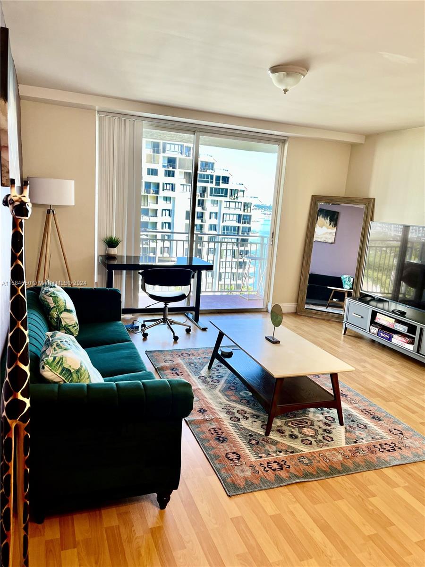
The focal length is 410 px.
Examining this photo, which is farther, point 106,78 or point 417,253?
point 417,253

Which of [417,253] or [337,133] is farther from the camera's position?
[337,133]

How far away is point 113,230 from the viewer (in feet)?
16.5

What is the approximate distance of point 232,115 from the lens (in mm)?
4898

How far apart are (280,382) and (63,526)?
1.48m

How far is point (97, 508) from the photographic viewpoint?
2008 mm

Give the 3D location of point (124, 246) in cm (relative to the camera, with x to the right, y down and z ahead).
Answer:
(-110, -46, 509)

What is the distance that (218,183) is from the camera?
214 inches

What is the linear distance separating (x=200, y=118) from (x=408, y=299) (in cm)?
315

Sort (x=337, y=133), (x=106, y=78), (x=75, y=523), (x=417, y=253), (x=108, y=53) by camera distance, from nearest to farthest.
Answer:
(x=75, y=523), (x=108, y=53), (x=106, y=78), (x=417, y=253), (x=337, y=133)

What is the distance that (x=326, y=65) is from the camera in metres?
2.89

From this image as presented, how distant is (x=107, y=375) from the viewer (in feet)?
8.18

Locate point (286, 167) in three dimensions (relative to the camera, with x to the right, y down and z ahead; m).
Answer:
(1.02, -1.59, 5.62)

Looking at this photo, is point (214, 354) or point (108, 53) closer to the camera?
point (108, 53)

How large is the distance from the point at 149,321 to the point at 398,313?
9.41 ft

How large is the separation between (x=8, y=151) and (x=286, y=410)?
2.26 meters

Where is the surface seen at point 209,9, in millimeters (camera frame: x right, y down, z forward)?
(-16, -1452, 2164)

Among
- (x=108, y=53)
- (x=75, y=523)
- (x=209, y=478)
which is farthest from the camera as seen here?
(x=108, y=53)

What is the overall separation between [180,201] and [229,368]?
8.78ft

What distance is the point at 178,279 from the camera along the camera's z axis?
4.46 m

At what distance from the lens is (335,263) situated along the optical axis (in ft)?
19.1

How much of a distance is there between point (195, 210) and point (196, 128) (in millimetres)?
1018

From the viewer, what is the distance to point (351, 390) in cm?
354
